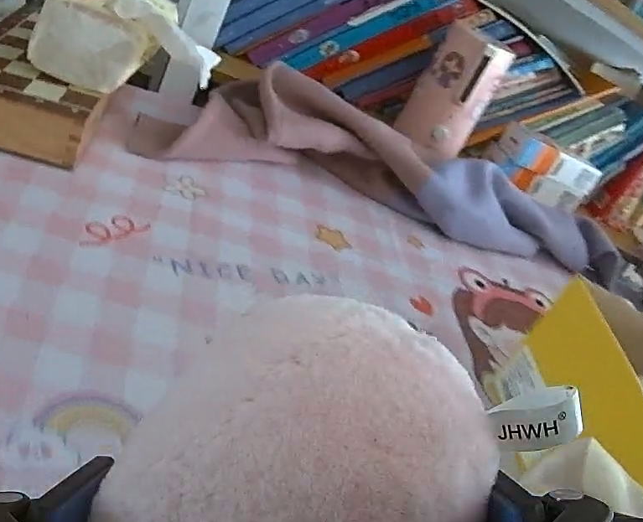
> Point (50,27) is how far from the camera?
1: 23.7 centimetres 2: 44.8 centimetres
2
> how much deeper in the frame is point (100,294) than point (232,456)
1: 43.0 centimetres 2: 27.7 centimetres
2
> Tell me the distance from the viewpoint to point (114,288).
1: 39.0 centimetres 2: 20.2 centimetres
1
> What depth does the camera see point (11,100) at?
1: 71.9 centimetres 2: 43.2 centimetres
2
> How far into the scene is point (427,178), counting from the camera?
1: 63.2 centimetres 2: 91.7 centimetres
1
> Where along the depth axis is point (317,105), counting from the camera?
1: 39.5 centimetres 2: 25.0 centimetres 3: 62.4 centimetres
3
